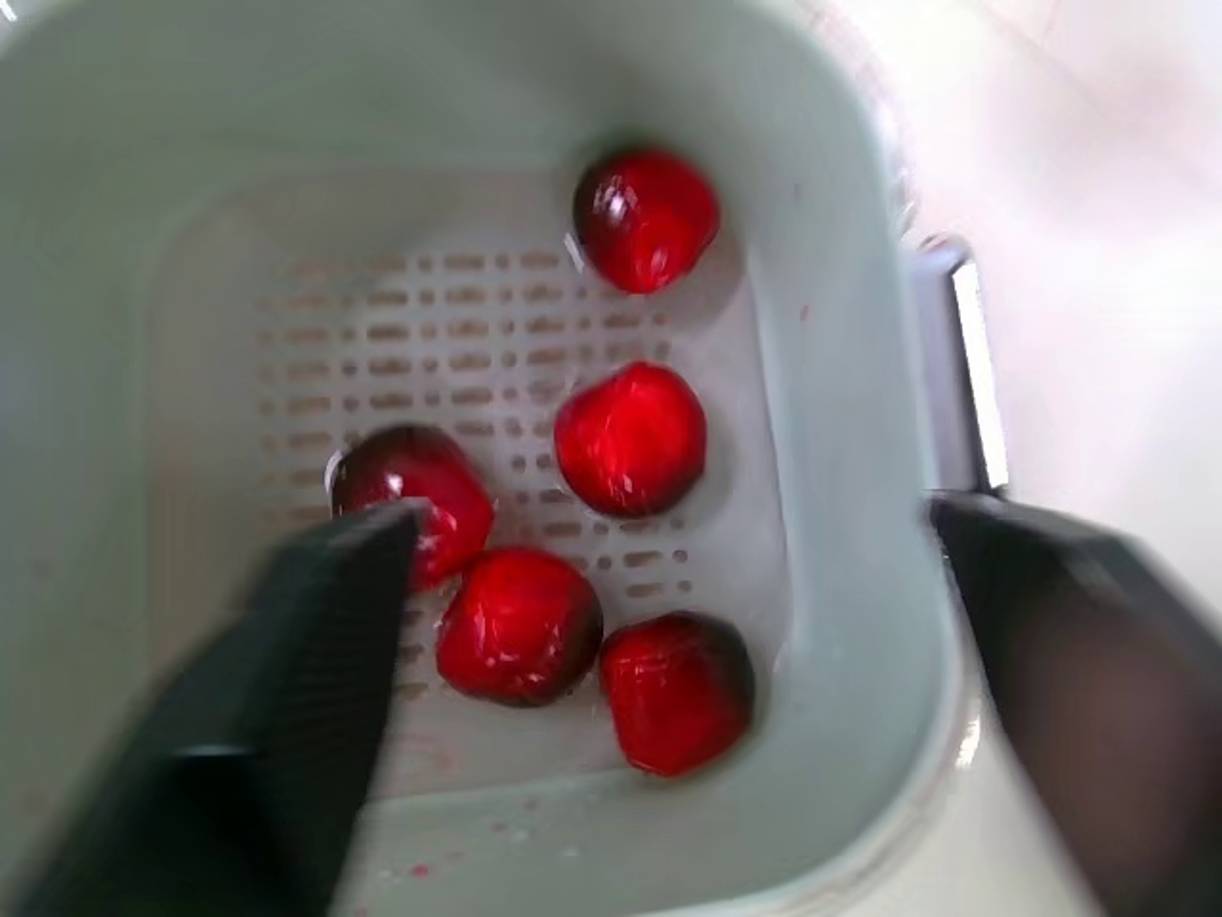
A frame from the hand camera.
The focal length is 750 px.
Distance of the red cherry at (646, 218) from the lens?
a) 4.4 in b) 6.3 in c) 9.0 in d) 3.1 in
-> b) 6.3 in
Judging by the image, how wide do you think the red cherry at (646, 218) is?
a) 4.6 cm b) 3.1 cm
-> b) 3.1 cm
